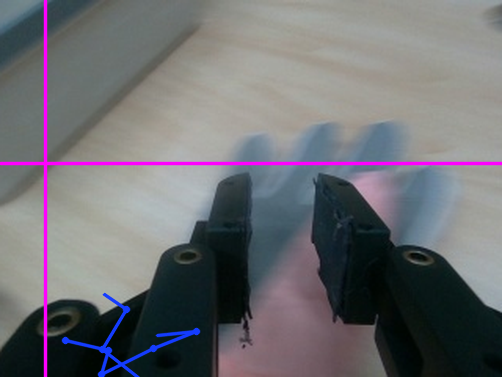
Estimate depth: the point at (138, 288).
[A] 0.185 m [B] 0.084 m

[A] 0.185 m

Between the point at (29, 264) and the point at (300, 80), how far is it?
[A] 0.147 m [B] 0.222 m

[B] 0.222 m

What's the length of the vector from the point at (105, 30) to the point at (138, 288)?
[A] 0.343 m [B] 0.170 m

[B] 0.170 m

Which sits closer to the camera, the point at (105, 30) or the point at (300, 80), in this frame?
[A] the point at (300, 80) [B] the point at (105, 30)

[B] the point at (105, 30)

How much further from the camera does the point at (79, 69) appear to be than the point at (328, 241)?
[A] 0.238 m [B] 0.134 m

[B] 0.134 m

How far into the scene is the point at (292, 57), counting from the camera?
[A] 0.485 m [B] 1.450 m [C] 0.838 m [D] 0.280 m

[D] 0.280 m

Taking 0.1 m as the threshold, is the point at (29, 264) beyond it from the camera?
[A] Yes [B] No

[A] Yes

